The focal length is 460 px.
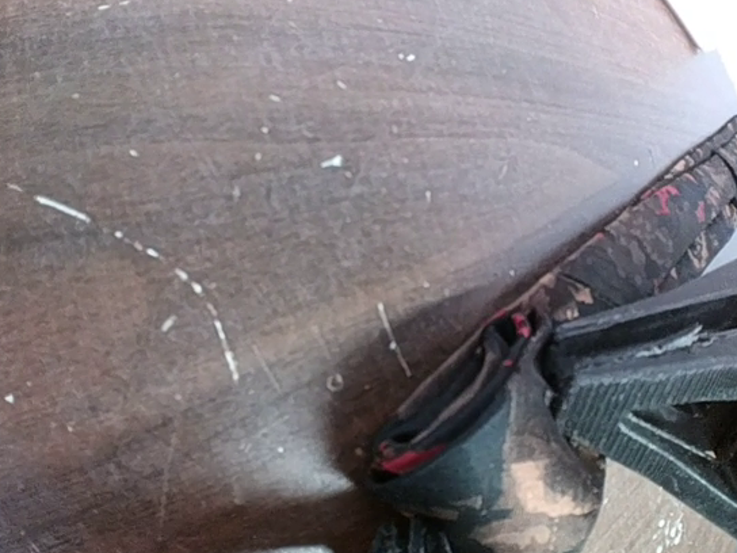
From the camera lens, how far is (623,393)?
8.1 cm

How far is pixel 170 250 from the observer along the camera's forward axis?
84mm

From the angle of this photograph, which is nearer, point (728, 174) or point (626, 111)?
point (626, 111)

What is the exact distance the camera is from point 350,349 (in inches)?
3.87

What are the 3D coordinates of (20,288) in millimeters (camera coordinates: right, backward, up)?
(-65, -68, -1)

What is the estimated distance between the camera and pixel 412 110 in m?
0.122

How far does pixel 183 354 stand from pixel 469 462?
0.186 ft

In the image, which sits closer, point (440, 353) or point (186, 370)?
point (186, 370)

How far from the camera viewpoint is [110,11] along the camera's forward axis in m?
0.085

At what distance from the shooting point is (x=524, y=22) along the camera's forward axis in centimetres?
16.5

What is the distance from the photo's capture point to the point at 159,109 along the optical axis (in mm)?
87

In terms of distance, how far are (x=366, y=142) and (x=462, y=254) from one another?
1.52 inches

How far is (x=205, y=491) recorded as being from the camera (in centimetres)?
7.7

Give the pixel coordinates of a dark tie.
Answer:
(663, 224)

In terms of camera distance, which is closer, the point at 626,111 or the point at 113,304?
the point at 113,304

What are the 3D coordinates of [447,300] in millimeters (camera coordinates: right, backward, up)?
(20, -114, -6)

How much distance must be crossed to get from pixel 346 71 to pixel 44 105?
0.075 m

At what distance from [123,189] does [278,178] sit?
0.034m
